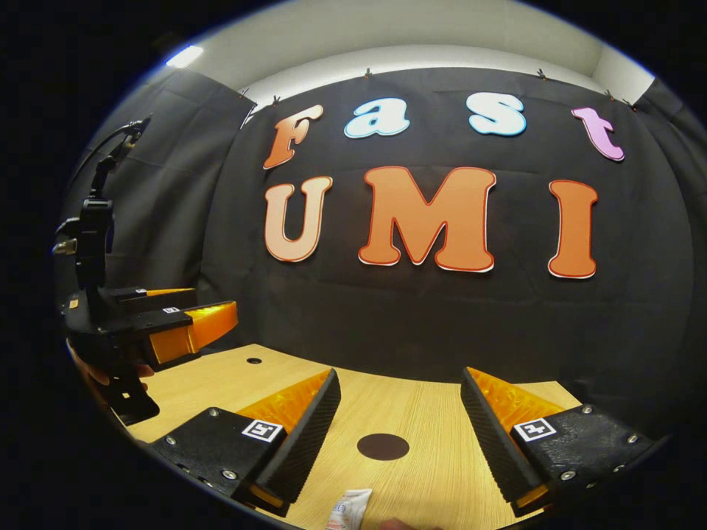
Prompt: The spot at (223, 186) is it farther from camera than the coaster at (382, 446)? Yes or no?
Response: Yes

Prompt: Which is closer to where the photo was taken from, the spot at (359, 152) or the spot at (417, 435)? Answer in a sentence.
Response: Comparing the spot at (359, 152) and the spot at (417, 435), the smaller distance from the camera belongs to the spot at (417, 435).

Prompt: Identify the one closer to the camera: the spot at (217, 249) or the spot at (361, 324). Answer in a sentence.
Response: The nearer to the camera, of the spot at (217, 249) and the spot at (361, 324), is the spot at (361, 324).

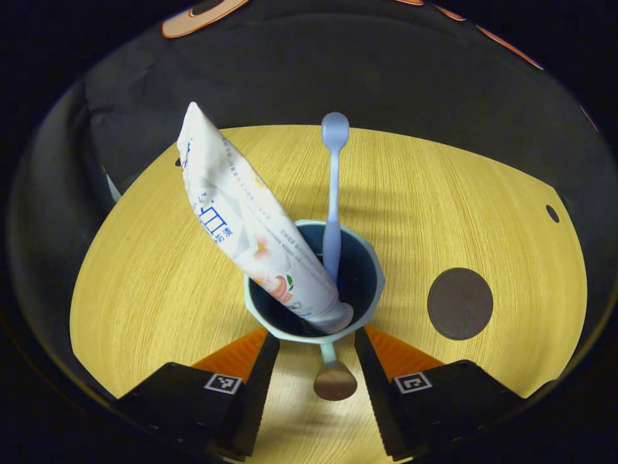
Prompt: The desktop at (150, 277) is it farther from camera than the coaster at (461, 303)? Yes or no?
Response: Yes

Prompt: Which is closer to where the photo was taken from, the spot at (159, 278) or the spot at (416, 173)? Answer in a sentence.
Response: Comparing the spot at (159, 278) and the spot at (416, 173), the smaller distance from the camera belongs to the spot at (159, 278).

Prompt: Identify the one closer to the camera: the spot at (159, 336) or the spot at (190, 244). Answer in a sentence.
Response: The nearer to the camera, of the spot at (159, 336) and the spot at (190, 244), is the spot at (159, 336).

